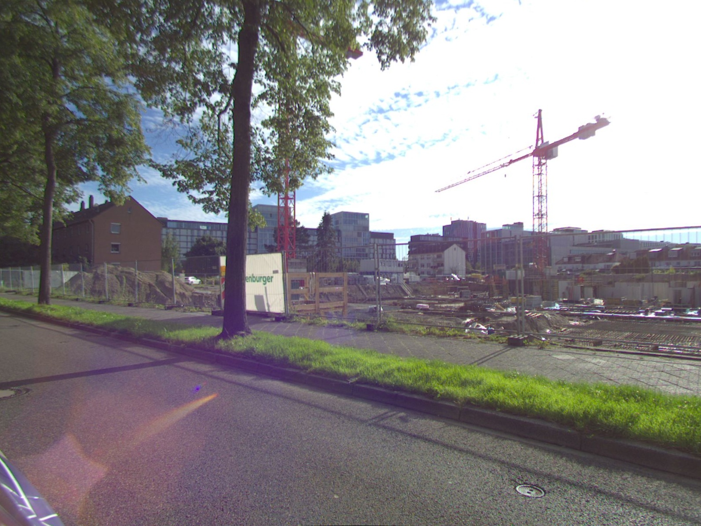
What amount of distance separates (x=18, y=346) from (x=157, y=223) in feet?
206

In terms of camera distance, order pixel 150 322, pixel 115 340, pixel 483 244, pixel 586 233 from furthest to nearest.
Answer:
1. pixel 150 322
2. pixel 115 340
3. pixel 483 244
4. pixel 586 233

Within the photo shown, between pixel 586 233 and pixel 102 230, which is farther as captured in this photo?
pixel 102 230

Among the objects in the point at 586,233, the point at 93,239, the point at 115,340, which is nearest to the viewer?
the point at 586,233

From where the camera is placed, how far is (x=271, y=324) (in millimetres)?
12049

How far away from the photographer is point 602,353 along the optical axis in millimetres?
24465

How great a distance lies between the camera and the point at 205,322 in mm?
12764

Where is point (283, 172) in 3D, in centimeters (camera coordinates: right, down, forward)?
(-173, -226, 1132)

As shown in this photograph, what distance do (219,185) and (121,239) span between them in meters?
60.0

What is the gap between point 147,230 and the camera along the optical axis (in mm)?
66505

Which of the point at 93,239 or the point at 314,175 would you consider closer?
the point at 314,175

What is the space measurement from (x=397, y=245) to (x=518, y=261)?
110 inches

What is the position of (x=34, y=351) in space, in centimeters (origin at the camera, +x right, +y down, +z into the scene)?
(-637, 174, 896)

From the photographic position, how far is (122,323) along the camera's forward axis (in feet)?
39.7

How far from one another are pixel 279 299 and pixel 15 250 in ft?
208

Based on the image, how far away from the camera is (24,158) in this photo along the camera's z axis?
80.6 ft

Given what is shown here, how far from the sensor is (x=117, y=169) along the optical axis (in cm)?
1920

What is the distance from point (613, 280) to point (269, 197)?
82.2 meters

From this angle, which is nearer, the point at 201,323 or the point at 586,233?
the point at 586,233

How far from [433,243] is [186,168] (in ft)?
20.2

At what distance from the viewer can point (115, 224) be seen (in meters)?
63.1

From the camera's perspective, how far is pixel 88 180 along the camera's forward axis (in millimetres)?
20736

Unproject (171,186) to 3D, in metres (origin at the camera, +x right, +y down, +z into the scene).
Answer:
(-4.13, -1.71, 10.19)
